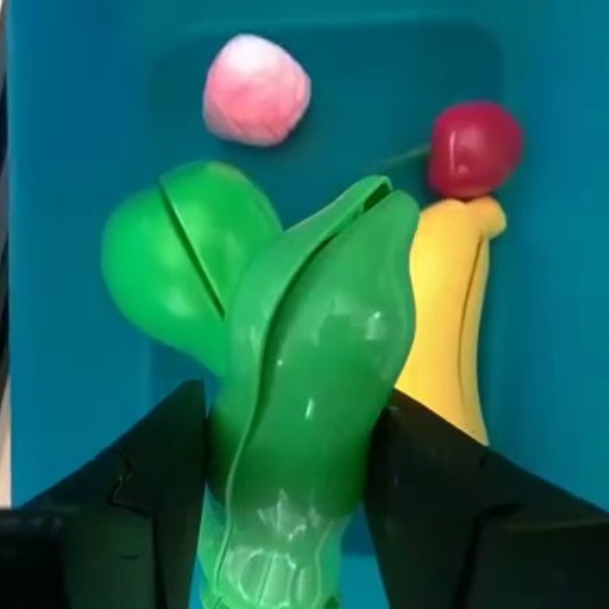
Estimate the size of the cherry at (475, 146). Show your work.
True size ≈ 2.4 cm
Edges: (475, 102), (475, 197)
Size in the image = 197 - 102 = 95 px
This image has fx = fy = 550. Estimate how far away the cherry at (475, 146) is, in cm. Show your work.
Distance from the camera = focal length × true size / size in the image = 550 × 2.4 / 95 = 13.9 cm
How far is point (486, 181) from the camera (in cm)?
14.4
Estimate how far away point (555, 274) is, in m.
0.135
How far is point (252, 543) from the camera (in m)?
0.087
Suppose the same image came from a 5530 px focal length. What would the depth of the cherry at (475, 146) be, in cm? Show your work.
Distance from the camera = focal length × true size / size in the image = 5530 × 2.4 / 95 = 139.7 cm
